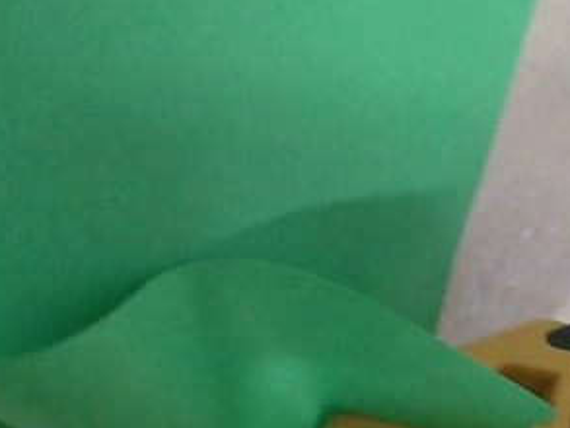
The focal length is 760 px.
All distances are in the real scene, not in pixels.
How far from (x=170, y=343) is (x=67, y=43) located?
0.116ft

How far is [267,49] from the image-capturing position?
0.09 m

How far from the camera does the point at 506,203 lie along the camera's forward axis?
14.4cm

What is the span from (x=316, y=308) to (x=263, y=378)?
0.038 feet

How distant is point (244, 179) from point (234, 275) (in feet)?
0.04

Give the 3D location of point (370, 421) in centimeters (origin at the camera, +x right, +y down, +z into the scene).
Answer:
(1.3, 3.0, 10.9)

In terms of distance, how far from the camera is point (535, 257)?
0.16 metres

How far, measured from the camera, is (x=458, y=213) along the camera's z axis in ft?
0.43

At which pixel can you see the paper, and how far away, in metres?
[141, 30], 0.079 metres

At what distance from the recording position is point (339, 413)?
0.11 metres

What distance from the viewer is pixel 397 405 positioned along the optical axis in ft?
0.35

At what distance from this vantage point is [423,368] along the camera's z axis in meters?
0.10

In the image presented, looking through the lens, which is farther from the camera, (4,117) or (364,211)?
(364,211)

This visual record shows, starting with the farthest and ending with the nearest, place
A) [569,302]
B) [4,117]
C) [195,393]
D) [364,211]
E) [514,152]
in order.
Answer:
[569,302], [514,152], [364,211], [195,393], [4,117]

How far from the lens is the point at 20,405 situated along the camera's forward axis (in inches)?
3.07

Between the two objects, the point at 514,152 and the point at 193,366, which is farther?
the point at 514,152

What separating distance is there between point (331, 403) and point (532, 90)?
0.07 m

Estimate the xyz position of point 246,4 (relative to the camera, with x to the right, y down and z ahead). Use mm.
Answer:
(-4, -24, 87)
